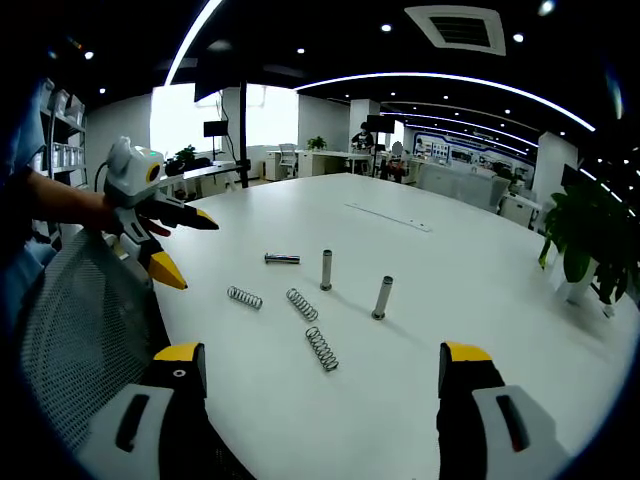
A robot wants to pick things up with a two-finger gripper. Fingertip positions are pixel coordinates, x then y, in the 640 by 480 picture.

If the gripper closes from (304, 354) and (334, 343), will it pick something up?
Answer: Yes

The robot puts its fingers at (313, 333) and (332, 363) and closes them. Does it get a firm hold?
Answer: No

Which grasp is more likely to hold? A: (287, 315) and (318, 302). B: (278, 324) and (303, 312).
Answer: A

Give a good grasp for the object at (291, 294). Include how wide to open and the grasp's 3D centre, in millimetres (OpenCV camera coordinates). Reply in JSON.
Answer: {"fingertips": [[290, 310], [309, 299]], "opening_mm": 31, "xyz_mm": [-30, 72, 260]}

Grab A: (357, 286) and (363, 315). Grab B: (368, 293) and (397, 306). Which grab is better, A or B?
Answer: B

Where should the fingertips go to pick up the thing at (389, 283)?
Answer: [[379, 284], [387, 317]]

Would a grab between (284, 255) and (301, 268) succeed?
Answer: No

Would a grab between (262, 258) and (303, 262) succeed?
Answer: Yes

